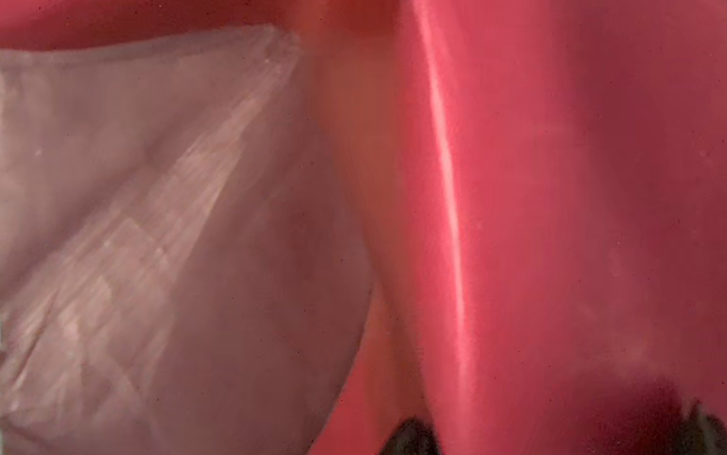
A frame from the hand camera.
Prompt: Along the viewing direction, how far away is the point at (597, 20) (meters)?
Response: ~0.082 metres.

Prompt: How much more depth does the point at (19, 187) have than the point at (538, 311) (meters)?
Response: ~0.065 metres.

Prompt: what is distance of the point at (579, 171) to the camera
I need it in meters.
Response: ~0.084 metres.

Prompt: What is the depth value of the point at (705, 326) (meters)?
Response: ~0.089 metres.

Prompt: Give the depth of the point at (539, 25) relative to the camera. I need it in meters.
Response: ~0.081 metres.

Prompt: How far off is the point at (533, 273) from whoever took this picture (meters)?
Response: ~0.086 metres.

